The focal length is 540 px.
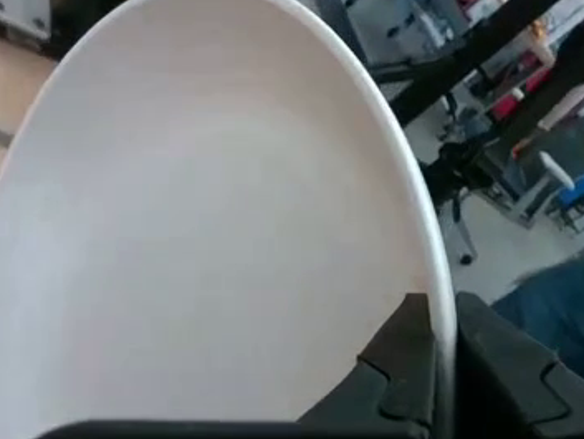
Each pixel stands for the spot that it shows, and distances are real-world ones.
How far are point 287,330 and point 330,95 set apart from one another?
61 mm

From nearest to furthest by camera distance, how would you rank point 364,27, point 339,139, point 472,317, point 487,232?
point 472,317, point 339,139, point 487,232, point 364,27

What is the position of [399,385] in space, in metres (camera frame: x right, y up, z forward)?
(0.013, -0.020, 0.064)

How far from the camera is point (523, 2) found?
59.2cm

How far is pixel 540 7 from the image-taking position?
588mm

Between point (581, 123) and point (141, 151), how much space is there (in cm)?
391.2

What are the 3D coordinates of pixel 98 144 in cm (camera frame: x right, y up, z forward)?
(-5.9, 2.3, 18.0)

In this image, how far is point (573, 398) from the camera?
2.26 inches

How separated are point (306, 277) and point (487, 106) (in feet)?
12.589

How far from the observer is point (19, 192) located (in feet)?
0.613

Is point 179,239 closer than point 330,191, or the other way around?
point 330,191

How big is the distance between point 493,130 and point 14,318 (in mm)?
811

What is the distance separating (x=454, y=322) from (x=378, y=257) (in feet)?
0.141

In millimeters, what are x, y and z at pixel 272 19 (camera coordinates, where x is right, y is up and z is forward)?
(-4, 48, 132)

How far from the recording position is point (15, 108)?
1.539 ft

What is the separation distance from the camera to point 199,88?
16.1cm

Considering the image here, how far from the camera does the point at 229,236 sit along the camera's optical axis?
0.158 meters

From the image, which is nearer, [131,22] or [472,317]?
[472,317]

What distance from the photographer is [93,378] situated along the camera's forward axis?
0.589ft

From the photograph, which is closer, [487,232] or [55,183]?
[55,183]

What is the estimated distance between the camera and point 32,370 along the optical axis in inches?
7.25

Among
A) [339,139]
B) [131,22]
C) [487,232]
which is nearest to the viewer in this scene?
[339,139]

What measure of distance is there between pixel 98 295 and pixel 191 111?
0.067 m
